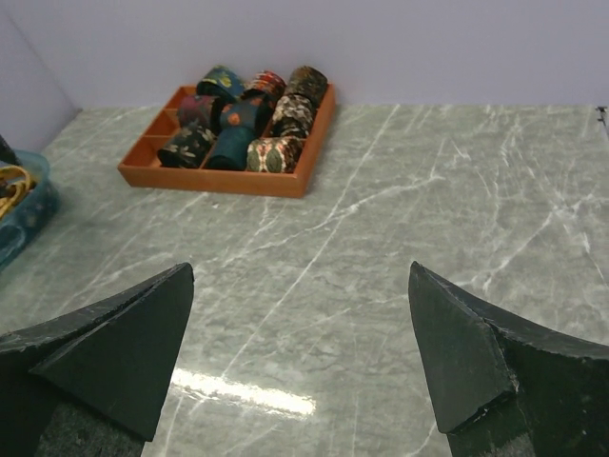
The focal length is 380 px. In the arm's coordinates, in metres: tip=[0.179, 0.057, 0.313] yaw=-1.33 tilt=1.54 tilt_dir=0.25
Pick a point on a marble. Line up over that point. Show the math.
Marble: at (299, 364)
Where the gripper would land: (362, 426)
Error right in the image ≈ -0.071 m
Error up in the image ≈ 0.068 m
Image right, in the arm's axes = (cos(yaw), sin(yaw)) = (cos(-1.33), sin(-1.33)) = (0.238, -0.971)
Image up, in the arm's axes = (-sin(yaw), cos(yaw)) = (0.971, 0.238)
Move = error right · image right + error up · image up = -0.071 · (0.238, -0.971) + 0.068 · (0.971, 0.238) = (0.049, 0.085) m
Target = tip + move = (0.179, 0.057) + (0.049, 0.085) = (0.228, 0.142) m
Distance to move = √(0.049² + 0.085²) = 0.098 m
Already lined up (within 0.02 m)? 0.098 ≥ 0.02, so no
